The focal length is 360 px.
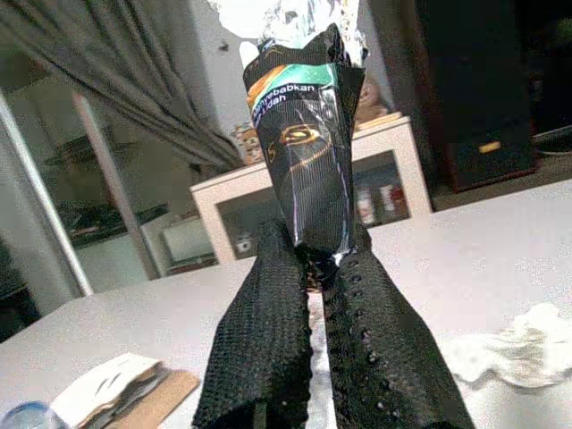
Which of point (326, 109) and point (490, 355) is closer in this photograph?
point (326, 109)

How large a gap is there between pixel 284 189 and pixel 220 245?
1.137m

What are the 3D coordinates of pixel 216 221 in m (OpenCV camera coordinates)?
(-0.229, 0.036, 1.189)

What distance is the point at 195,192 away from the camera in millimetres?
1183

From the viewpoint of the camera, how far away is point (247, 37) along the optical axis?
0.466 ft

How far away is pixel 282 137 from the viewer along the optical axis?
11.0 cm

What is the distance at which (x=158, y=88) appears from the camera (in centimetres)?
135.6

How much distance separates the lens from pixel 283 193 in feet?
0.321

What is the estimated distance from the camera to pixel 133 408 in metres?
0.374

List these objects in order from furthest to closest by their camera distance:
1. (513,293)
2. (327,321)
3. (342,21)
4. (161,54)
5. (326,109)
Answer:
(161,54) → (513,293) → (342,21) → (326,109) → (327,321)

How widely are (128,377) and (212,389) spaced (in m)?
0.404

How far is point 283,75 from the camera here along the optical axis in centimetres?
11.9

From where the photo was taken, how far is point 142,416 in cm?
36.2

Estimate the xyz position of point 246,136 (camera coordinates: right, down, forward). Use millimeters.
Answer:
(-147, -271, 1323)

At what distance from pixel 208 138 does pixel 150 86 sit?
287 mm

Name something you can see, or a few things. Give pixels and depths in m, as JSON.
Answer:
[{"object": "crumpled white tissue", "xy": [509, 350], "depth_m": 0.281}, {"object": "dark snack wrapper", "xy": [307, 169], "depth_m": 0.099}]

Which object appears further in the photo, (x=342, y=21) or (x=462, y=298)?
(x=462, y=298)

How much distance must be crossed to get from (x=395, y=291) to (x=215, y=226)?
1.151 m
